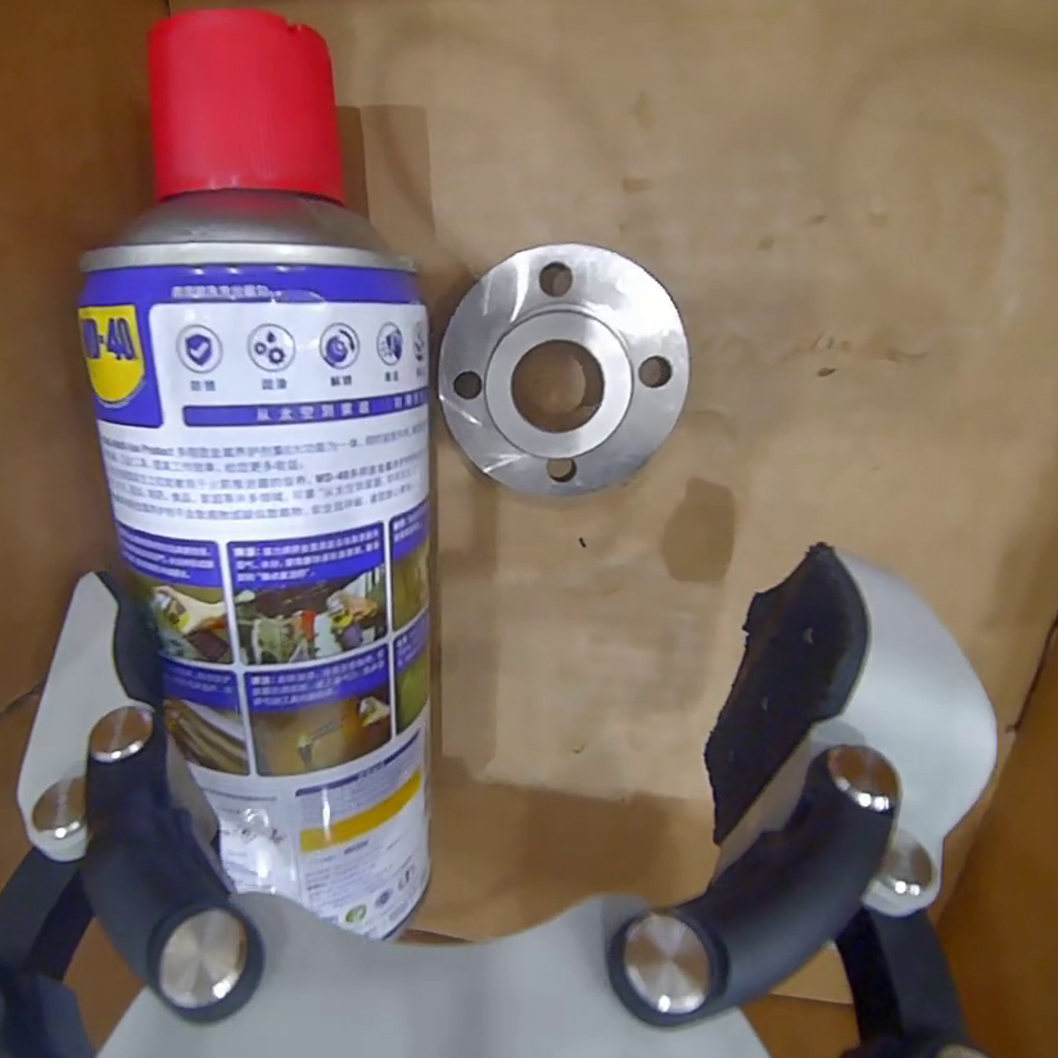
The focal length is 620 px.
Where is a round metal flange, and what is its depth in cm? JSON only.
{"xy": [583, 301], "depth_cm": 13.1}
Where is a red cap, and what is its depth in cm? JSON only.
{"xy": [242, 84], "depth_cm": 9.8}
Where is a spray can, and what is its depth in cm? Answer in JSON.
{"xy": [253, 329], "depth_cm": 9.3}
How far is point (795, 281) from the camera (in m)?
0.126
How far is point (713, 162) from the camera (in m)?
0.122
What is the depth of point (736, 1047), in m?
0.053
